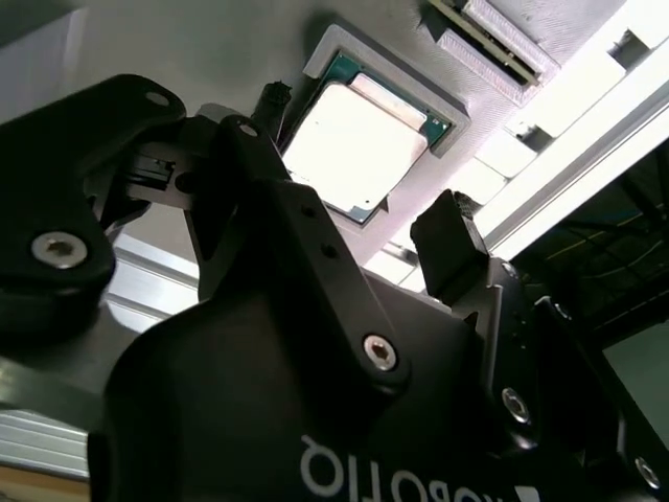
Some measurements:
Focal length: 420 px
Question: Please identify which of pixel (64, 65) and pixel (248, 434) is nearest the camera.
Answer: pixel (248, 434)

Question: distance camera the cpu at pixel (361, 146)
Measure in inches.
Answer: 5.9 inches

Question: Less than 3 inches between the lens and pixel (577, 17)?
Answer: no

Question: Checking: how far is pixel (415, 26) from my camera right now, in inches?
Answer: 5.2 inches

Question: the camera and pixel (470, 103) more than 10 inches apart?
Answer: no

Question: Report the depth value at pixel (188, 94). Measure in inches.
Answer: 5.9 inches

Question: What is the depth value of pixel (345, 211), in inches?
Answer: 6.7 inches

